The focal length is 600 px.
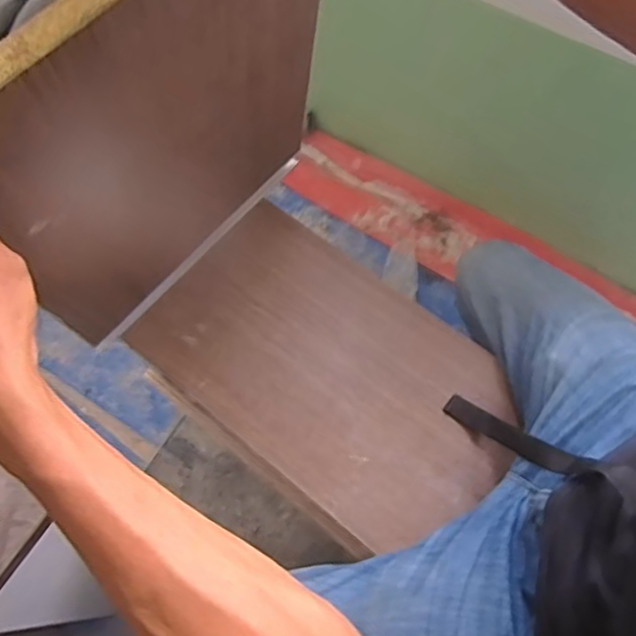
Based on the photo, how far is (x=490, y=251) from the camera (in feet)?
2.431

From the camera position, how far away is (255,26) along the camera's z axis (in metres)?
0.474

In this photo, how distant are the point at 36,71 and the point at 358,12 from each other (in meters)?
0.541

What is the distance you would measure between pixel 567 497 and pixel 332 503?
0.251 metres

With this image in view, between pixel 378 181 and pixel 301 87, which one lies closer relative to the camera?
pixel 301 87

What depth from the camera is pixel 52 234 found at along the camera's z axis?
0.457 metres

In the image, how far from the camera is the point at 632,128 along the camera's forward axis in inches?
29.90

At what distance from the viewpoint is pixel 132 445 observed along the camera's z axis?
1.157m

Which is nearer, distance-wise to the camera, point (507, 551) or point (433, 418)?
point (507, 551)

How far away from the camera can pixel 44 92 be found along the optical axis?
1.144 ft

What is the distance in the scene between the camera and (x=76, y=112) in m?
0.385

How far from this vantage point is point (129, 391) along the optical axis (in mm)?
1206

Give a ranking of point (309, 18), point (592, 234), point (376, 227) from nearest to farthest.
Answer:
point (309, 18)
point (592, 234)
point (376, 227)

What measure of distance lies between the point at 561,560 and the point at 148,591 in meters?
0.315

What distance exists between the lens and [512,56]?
0.748 metres

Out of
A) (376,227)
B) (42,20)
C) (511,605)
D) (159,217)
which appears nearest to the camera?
(42,20)

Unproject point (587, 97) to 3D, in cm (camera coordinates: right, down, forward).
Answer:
(35.7, -29.0, 75.4)

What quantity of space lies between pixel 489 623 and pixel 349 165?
103.2 cm

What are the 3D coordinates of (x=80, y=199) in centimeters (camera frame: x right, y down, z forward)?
(-17.0, -8.7, 45.8)

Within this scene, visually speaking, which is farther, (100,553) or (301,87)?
(301,87)

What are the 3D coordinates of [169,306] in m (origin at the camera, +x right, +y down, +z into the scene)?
(-0.175, -0.014, 0.750)

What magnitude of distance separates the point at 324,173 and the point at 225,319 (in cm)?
69.7

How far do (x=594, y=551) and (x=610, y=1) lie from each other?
1.226ft
